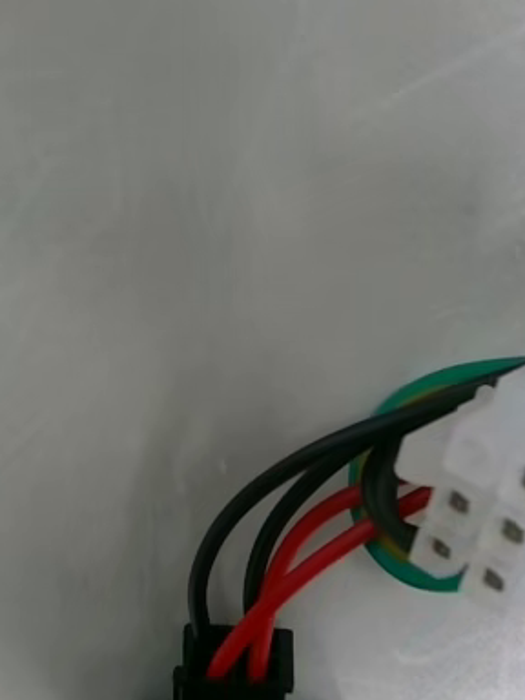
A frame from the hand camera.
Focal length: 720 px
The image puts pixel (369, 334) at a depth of 3 in.
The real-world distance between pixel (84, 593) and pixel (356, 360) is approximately 2 in.
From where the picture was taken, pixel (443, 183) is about 3 in away.
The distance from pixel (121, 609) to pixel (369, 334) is 2 in.
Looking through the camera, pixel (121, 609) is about 4 in away.
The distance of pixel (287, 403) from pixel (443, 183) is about 1 in.
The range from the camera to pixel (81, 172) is 3 in.
